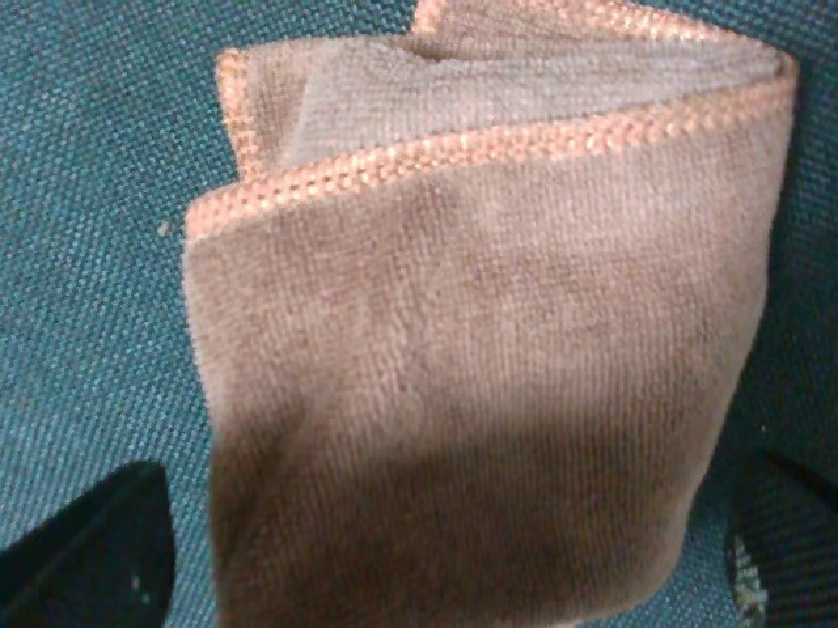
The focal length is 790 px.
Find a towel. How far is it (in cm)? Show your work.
Position in the image: (485, 366)
Edges: (187, 313), (761, 313)
Size in pixels = 761 − 187 = 574 px
Physical size ≈ 8.9 cm
Depth = focal length × physical size ÷ size in pixels = 790 × 8.9 ÷ 574 = 12.2 cm
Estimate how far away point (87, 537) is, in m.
0.089
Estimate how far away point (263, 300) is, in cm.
11.7
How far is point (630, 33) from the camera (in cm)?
13.8
